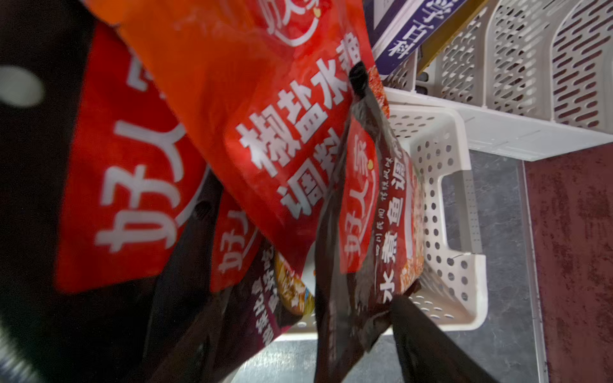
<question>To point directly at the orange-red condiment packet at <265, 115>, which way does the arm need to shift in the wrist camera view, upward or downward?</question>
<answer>up</answer>
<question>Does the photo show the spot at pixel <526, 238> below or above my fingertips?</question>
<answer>above</answer>
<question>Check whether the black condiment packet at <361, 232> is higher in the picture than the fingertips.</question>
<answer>yes</answer>
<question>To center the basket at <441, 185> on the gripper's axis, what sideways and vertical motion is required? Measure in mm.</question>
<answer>right by 167mm, down by 27mm</answer>
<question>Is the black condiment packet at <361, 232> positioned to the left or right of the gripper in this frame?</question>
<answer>right</answer>
